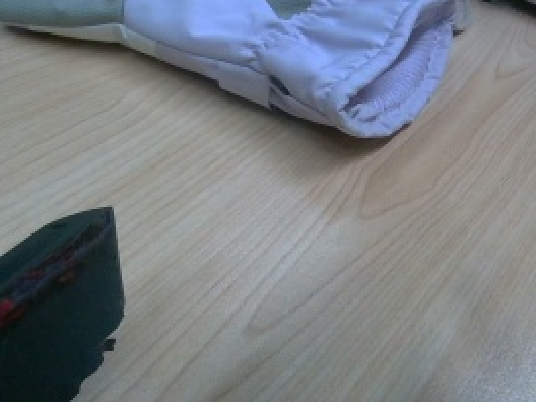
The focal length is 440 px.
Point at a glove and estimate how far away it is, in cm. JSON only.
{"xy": [329, 51], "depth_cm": 18.7}
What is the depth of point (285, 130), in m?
0.196
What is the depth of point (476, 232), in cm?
15.8
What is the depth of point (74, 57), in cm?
23.6
